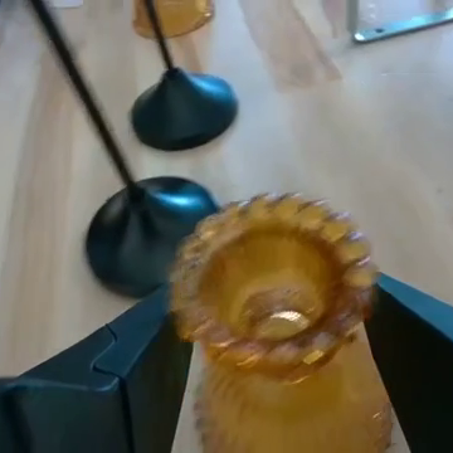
Lateral shift needed to align the end effector with the amber candle stick holder near <269, 296>? [millimeters]
-> 6 millimetres to the left
What is the up/down distance the TCP must travel in the tool frame to align with the amber candle stick holder near <269, 296>? [millimeters]
-> 9 millimetres up
